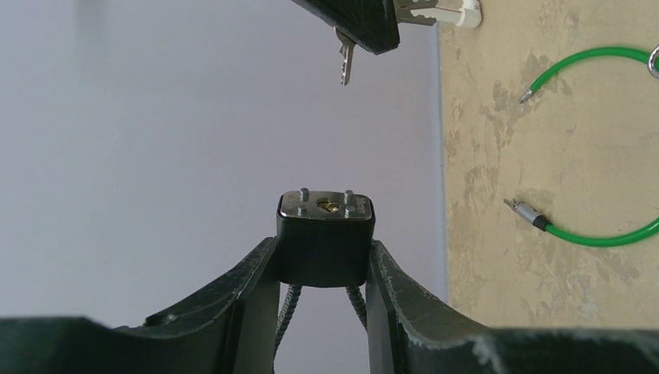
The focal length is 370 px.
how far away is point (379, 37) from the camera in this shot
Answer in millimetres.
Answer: Close to 156 mm.
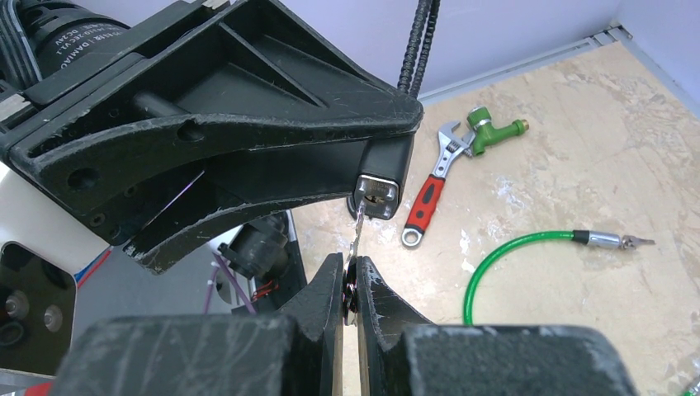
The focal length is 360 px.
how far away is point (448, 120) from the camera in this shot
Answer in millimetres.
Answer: Close to 674 mm.
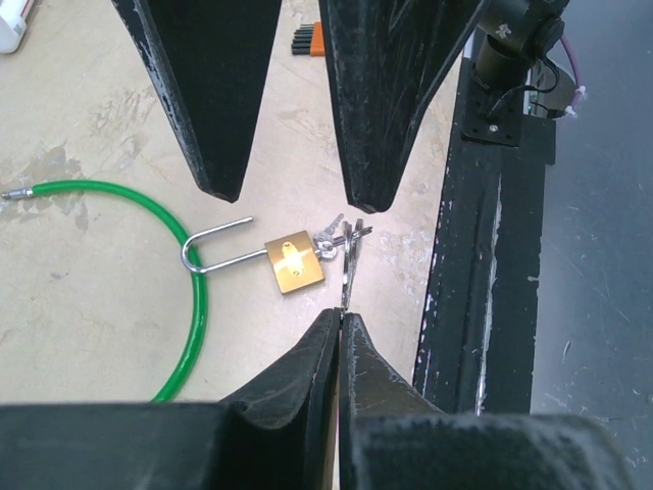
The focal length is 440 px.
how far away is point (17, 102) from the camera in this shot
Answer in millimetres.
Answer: Close to 548 mm.
